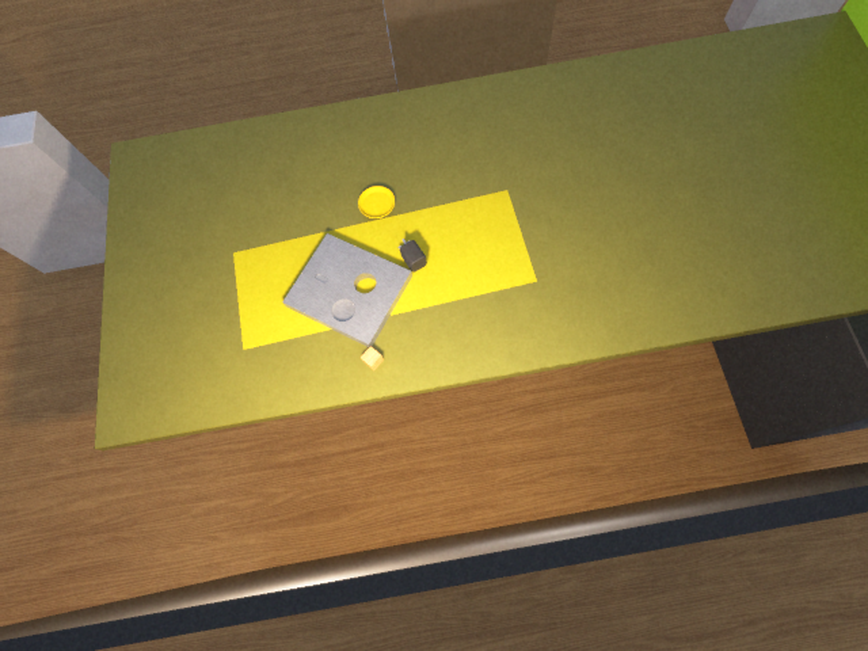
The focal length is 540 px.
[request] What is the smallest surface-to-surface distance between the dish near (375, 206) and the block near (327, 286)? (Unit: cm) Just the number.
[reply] 7.8
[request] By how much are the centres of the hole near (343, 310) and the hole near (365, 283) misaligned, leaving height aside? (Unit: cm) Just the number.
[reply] 7.1
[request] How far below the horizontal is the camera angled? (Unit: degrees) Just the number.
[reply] 70
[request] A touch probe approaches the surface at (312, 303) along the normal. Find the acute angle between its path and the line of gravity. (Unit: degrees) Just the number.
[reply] 0
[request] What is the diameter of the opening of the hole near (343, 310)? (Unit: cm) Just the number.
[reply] 4.8
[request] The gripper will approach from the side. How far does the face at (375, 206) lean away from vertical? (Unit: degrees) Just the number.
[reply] 90
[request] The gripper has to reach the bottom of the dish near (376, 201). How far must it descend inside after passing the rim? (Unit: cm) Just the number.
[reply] 0.9
